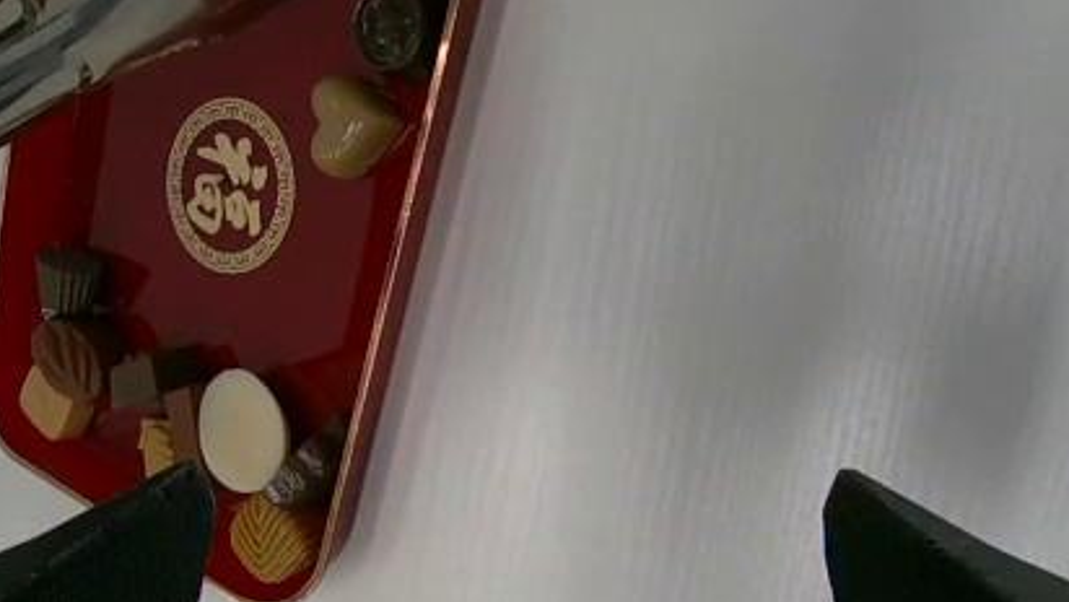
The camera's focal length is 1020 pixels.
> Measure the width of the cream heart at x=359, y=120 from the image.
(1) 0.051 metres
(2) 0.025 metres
(2) 0.025 metres
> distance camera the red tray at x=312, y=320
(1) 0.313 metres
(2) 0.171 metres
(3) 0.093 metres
(1) 0.313 metres
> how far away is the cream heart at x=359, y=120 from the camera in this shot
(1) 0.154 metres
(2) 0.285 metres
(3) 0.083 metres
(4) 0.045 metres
(2) 0.285 metres
